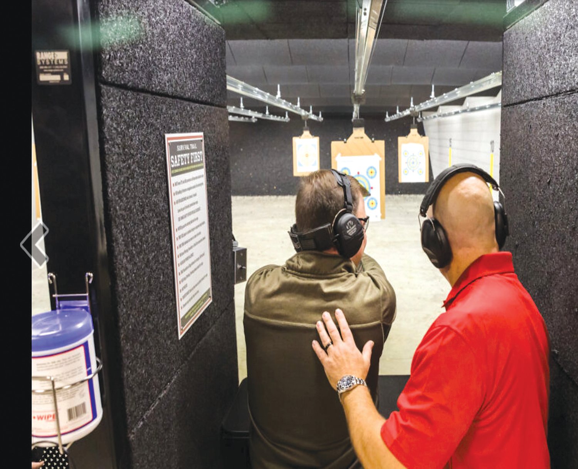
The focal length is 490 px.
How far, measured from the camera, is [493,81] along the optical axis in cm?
371

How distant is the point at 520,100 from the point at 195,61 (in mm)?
1011

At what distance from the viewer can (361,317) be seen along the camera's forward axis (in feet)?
4.50

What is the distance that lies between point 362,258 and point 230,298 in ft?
1.78

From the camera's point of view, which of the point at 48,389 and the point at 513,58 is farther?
the point at 513,58

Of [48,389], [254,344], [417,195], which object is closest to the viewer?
[48,389]

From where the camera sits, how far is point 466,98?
344 inches

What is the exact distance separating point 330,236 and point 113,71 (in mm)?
759

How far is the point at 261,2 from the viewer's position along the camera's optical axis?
11.8 feet

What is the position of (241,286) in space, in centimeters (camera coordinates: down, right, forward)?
(53, -49, 501)

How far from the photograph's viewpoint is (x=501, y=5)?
363cm

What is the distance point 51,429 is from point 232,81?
123 inches

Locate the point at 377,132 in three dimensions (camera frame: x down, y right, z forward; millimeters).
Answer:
(-2805, 2423, 13438)

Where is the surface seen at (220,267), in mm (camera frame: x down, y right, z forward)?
(121, -247, 1767)

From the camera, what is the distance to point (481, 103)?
8195mm

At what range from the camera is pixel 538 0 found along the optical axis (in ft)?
4.46

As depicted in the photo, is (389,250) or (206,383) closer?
(206,383)

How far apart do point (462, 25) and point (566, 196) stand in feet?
11.0

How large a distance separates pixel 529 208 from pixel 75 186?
4.10ft

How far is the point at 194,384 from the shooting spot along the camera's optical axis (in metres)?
1.47

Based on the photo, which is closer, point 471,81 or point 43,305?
point 43,305

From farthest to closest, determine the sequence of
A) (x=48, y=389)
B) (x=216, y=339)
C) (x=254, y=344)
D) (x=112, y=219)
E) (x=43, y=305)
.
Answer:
(x=43, y=305) → (x=216, y=339) → (x=254, y=344) → (x=112, y=219) → (x=48, y=389)

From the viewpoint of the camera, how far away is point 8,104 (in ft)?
1.91
